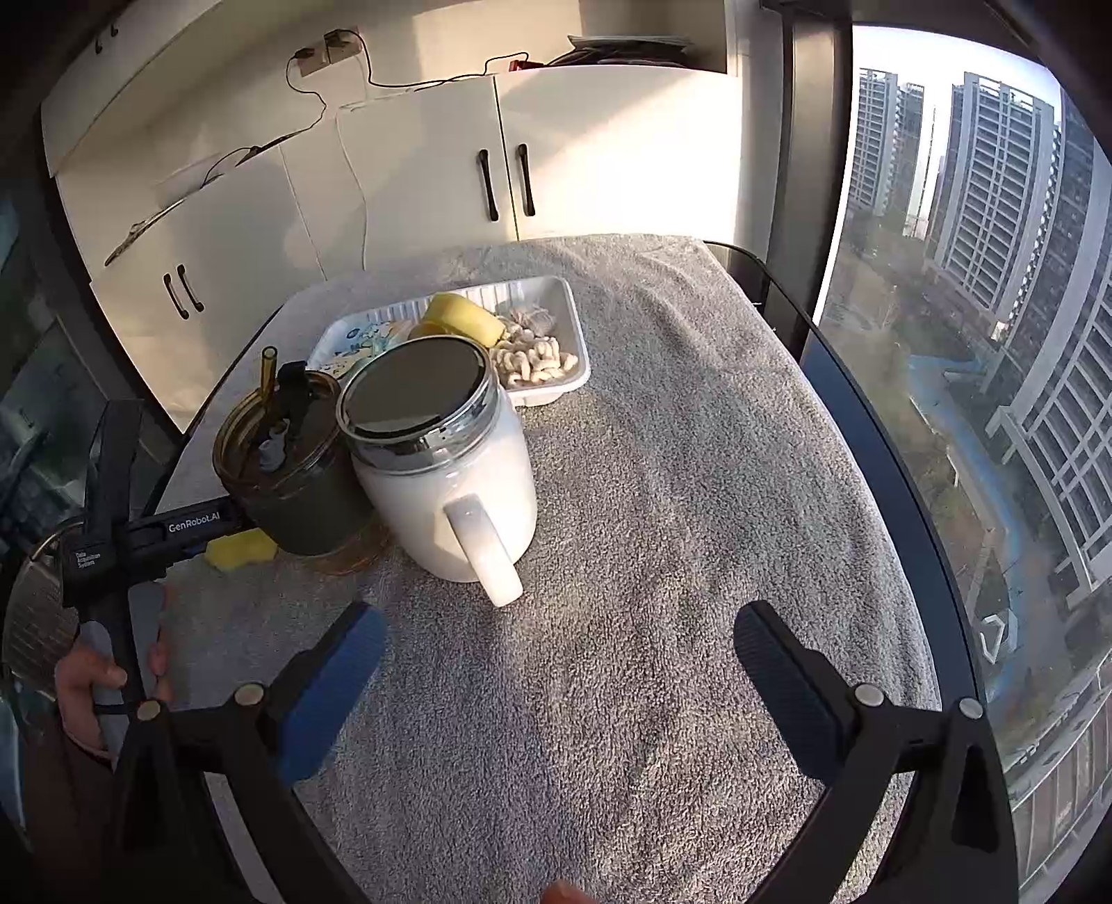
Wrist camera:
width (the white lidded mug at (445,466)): 8 cm.
